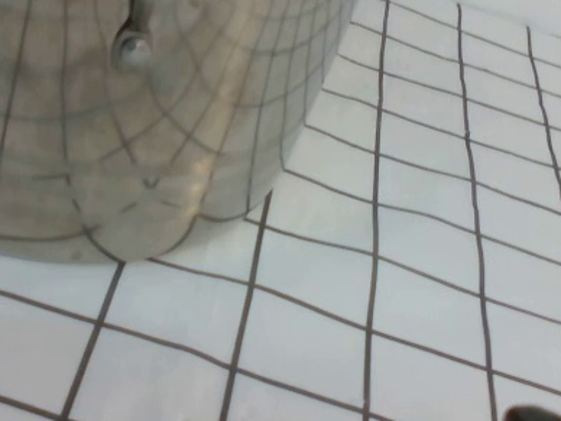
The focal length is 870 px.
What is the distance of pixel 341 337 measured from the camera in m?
0.324

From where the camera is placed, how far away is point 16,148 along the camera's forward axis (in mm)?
261

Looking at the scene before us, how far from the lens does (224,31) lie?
9.85 inches

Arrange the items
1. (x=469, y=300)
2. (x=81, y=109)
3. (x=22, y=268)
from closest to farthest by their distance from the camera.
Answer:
(x=81, y=109) < (x=22, y=268) < (x=469, y=300)

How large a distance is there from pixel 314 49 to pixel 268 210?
87 millimetres

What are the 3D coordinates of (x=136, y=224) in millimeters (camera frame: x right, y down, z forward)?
(-50, 5, 300)

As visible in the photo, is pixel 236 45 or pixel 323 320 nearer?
pixel 236 45

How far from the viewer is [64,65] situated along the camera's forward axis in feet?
0.786

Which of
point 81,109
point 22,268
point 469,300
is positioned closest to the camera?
point 81,109

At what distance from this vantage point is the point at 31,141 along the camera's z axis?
259 mm

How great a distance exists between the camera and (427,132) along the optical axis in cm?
44.7

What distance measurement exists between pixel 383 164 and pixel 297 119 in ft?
0.315

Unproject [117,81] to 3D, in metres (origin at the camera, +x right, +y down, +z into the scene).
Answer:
(-0.046, -0.037, 0.247)

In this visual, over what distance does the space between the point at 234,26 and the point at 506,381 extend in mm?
175

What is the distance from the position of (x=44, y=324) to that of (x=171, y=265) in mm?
56

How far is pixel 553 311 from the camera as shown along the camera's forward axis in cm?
37.8

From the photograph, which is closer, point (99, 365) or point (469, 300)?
point (99, 365)

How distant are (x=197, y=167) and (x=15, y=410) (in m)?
0.098

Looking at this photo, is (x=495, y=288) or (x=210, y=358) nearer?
(x=210, y=358)

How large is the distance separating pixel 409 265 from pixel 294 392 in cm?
9.5

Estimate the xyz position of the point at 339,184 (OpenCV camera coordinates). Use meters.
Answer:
(0.026, -0.011, 0.391)

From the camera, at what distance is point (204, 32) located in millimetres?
246

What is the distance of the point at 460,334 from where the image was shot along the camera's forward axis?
0.348m
